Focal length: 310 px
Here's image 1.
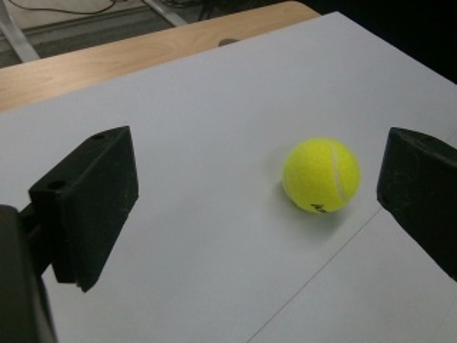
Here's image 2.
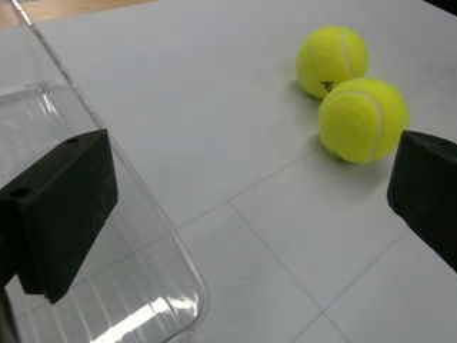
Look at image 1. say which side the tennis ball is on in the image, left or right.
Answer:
right
